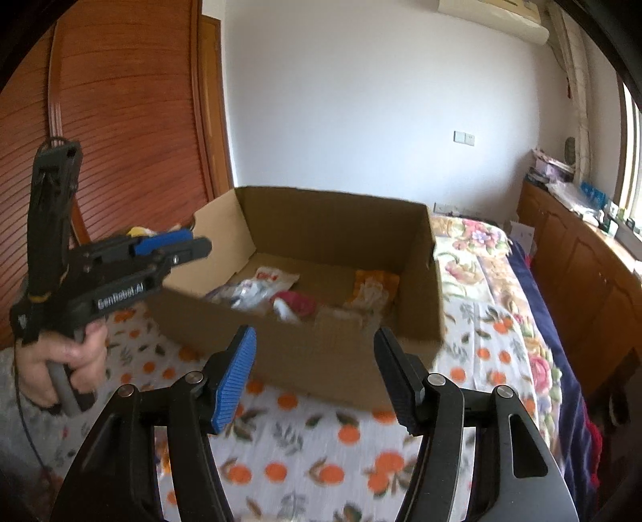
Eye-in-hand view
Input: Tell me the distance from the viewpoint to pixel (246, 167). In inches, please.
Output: Approx. 81.9in
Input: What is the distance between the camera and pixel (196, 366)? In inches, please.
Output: Approx. 9.8in
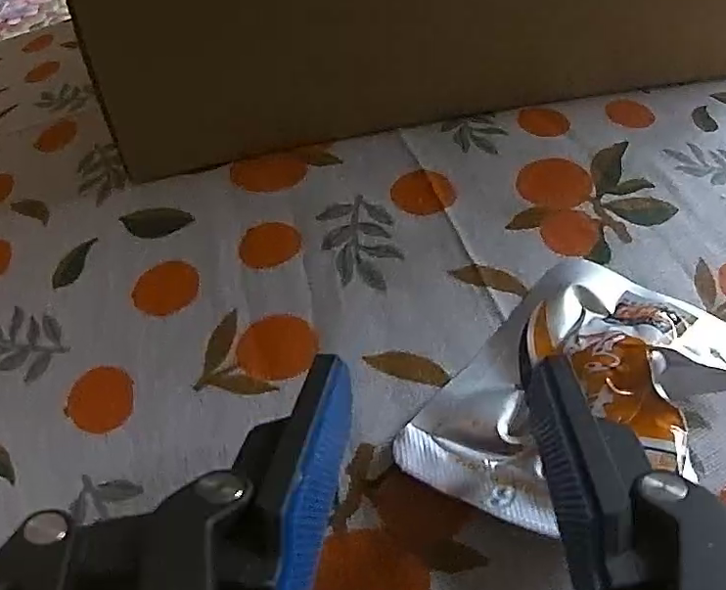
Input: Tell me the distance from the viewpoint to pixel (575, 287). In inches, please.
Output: Approx. 6.0in
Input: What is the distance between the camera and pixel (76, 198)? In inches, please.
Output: Approx. 7.9in
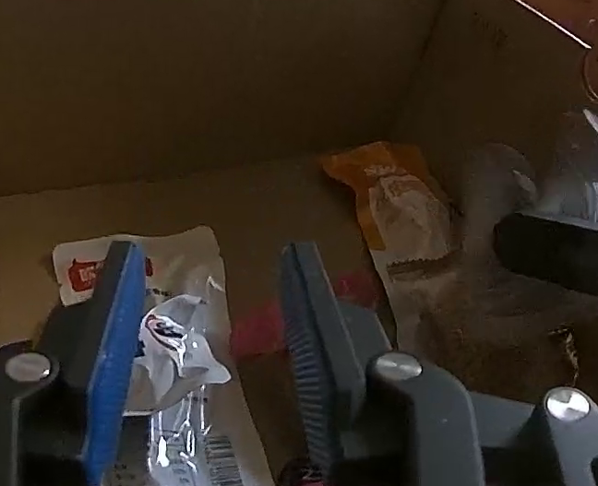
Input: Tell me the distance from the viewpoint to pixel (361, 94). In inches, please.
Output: Approx. 12.9in
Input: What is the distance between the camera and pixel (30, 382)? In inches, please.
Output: Approx. 3.0in
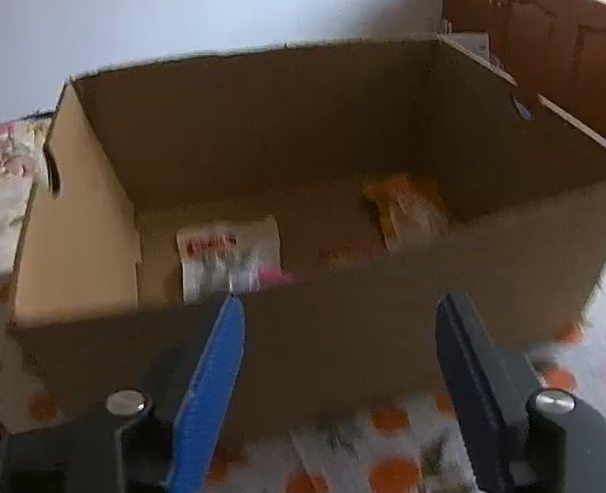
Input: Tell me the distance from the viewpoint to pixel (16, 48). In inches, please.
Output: Approx. 63.2in
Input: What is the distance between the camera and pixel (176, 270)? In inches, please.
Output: Approx. 13.9in
